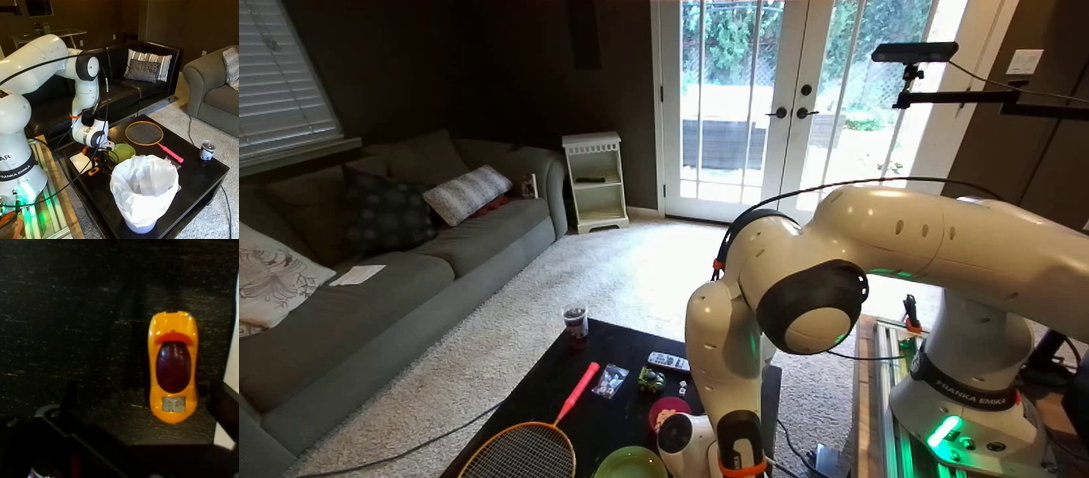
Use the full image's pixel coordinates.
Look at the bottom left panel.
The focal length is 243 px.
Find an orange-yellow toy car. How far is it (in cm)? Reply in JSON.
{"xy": [172, 405], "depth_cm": 15.2}
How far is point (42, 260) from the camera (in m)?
0.169
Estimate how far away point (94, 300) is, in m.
0.168
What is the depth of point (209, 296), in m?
0.160
